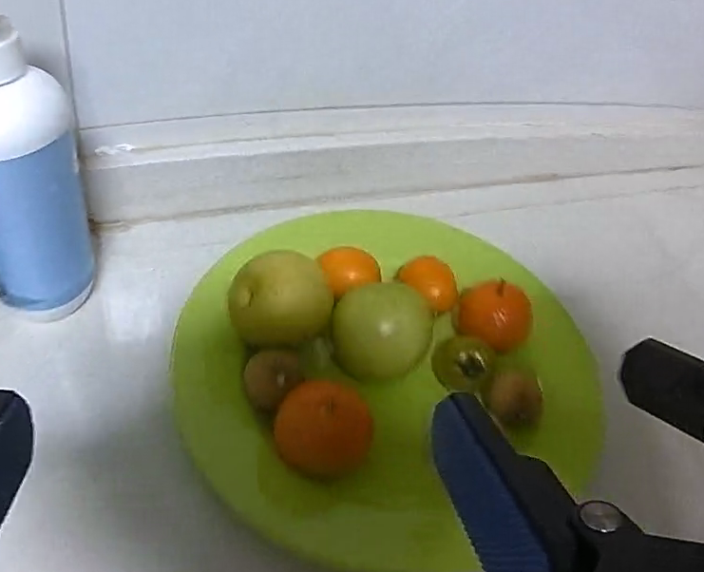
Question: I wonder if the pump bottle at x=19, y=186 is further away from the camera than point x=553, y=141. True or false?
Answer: False

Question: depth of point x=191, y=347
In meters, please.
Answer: 0.266 meters

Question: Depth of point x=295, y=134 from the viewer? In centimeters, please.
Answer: 36.1 centimeters

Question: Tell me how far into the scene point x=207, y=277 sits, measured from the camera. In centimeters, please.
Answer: 29.7 centimeters

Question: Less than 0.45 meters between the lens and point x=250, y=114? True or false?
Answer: True

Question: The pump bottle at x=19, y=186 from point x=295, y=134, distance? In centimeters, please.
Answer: 18.9 centimeters

